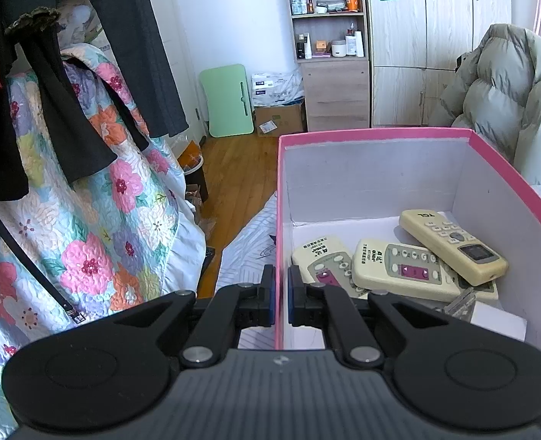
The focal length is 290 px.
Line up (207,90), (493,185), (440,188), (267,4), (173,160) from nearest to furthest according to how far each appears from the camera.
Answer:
(493,185) → (440,188) → (173,160) → (267,4) → (207,90)

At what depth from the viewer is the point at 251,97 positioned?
6.381 feet

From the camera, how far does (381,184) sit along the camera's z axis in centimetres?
27.5

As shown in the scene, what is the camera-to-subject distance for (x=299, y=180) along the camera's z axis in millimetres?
277

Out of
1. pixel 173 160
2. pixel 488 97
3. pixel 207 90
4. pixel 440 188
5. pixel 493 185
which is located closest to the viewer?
pixel 493 185

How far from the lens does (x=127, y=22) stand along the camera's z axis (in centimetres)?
54.3

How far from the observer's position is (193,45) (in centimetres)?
184.8

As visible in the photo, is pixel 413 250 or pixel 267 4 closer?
pixel 413 250

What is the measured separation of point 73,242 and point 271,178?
1318mm

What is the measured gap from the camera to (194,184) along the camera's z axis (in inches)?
58.15

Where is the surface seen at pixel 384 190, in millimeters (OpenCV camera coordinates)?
(119, -30, 279)

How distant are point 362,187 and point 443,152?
9.5 centimetres

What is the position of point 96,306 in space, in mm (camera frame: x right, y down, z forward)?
(-438, 223, 598)

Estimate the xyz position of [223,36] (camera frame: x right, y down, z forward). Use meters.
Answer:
(-0.364, -1.358, 1.785)

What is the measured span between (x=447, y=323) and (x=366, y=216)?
0.810 ft

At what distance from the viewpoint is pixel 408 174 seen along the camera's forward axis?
26.4 cm

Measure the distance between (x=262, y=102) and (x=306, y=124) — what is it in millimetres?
366

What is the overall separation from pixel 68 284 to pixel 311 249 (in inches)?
23.14

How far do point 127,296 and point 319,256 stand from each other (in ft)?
2.082

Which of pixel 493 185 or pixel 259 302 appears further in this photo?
pixel 493 185

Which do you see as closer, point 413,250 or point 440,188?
point 413,250

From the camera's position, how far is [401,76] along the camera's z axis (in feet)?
5.003

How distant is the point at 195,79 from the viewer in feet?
6.664
